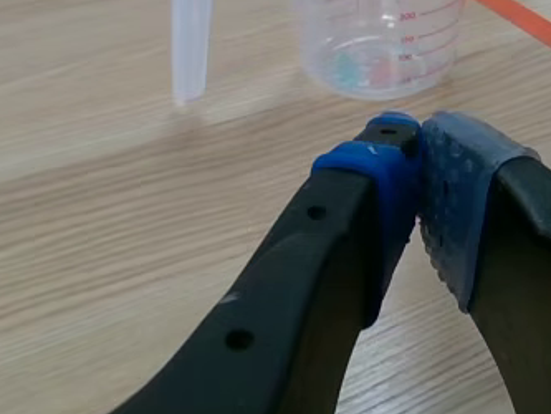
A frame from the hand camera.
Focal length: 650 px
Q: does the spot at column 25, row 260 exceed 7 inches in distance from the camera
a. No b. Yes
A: b
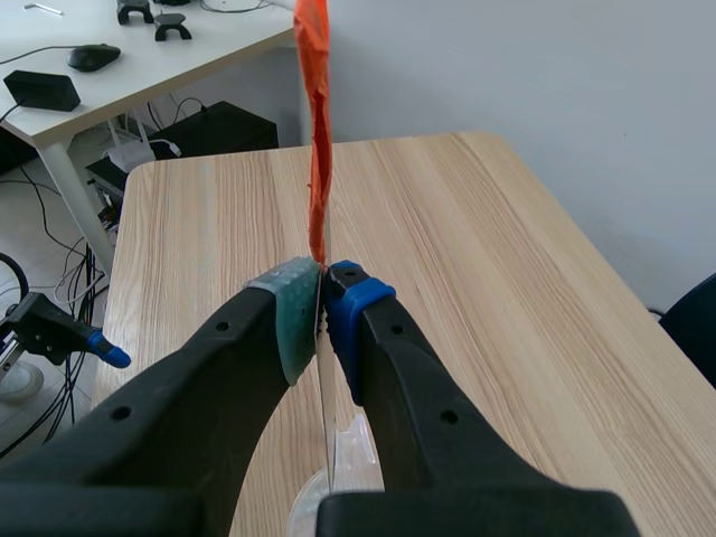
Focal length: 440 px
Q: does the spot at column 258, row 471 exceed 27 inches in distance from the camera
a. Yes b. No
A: b
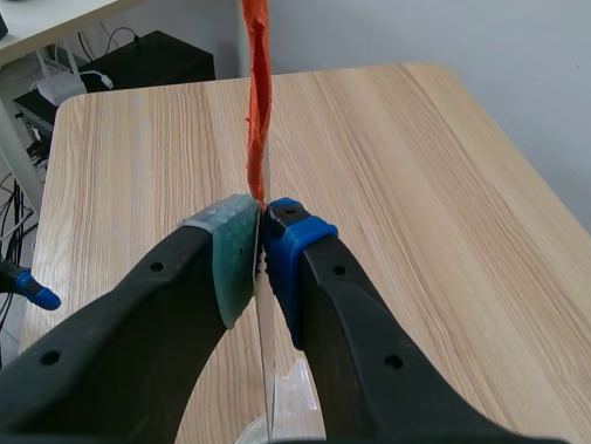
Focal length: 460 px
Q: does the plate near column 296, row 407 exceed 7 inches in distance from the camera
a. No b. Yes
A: b
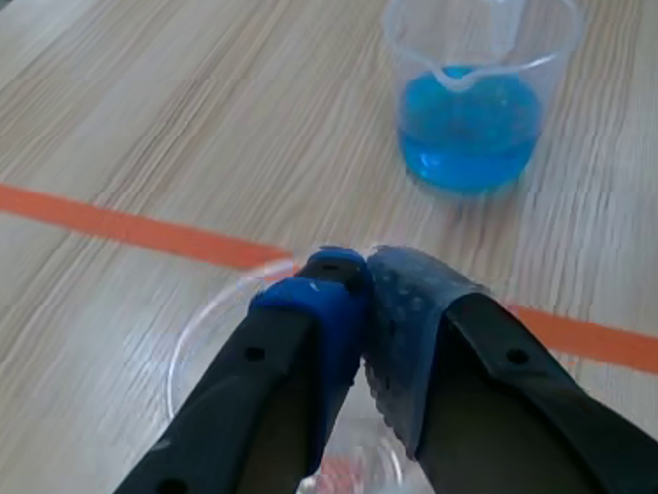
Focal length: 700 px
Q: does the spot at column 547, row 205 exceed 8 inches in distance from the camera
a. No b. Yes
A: b
